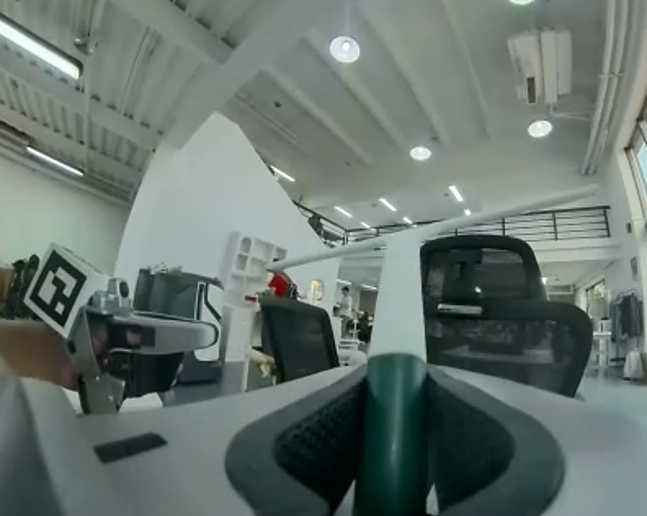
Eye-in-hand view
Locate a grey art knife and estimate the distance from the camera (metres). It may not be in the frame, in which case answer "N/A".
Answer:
N/A
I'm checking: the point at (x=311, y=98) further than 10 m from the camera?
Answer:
no
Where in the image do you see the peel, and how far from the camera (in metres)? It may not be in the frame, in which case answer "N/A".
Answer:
N/A
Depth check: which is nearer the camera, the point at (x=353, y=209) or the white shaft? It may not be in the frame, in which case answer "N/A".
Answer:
the white shaft
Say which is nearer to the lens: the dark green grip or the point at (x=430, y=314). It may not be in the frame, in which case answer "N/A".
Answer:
the dark green grip
